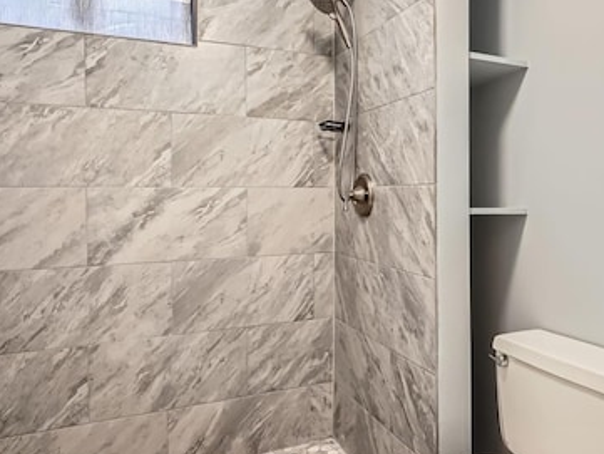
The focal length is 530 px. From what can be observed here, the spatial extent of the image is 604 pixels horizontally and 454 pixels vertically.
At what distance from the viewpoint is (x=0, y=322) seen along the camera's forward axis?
219cm

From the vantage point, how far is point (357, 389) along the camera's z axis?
7.58 ft

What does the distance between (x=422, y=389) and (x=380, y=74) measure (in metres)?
1.15

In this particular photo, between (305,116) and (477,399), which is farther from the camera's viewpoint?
(305,116)

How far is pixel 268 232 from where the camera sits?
2466 millimetres

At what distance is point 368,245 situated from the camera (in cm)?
215

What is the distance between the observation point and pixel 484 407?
6.69ft

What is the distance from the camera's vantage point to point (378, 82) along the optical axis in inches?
78.7

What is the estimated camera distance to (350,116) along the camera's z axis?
2246 mm

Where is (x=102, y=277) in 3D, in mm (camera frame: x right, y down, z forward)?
(-789, 195, 2281)

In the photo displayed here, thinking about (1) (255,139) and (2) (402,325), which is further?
(1) (255,139)

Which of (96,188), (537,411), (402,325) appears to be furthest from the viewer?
(96,188)

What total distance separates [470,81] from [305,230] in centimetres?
102

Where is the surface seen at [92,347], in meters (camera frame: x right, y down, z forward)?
(-0.82, 0.47, 2.29)

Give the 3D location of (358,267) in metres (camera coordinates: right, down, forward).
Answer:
(0.25, 0.17, 2.26)

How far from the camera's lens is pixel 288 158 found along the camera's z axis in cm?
247

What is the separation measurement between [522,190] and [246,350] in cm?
140

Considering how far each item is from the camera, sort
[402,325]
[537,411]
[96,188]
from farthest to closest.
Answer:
1. [96,188]
2. [402,325]
3. [537,411]

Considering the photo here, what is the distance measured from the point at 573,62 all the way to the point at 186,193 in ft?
5.25

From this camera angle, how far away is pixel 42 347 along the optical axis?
7.35ft

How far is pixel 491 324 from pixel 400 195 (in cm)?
63

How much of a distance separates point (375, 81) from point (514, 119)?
555mm
